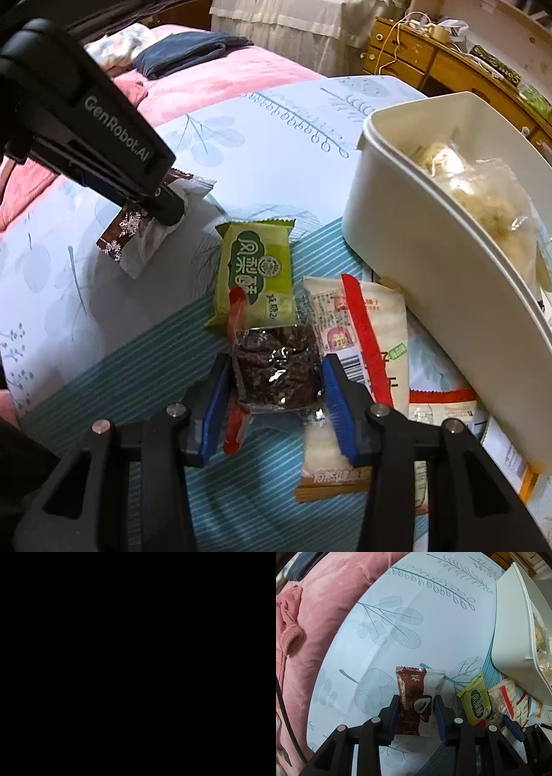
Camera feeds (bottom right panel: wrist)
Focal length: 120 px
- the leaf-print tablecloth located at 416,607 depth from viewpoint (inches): 5.8
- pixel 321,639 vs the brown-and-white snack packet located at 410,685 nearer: brown-and-white snack packet located at 410,685
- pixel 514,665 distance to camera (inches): 4.3
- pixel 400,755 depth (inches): 5.1
